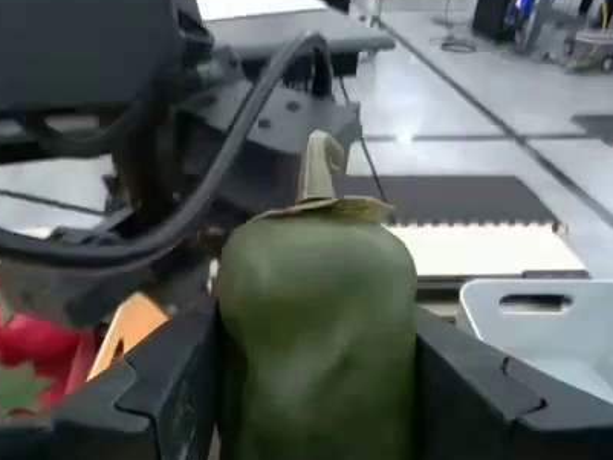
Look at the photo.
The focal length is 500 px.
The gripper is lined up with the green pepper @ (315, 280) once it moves 0 cm to the right and 2 cm up.
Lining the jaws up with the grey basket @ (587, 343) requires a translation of 26 cm to the right and 17 cm down.
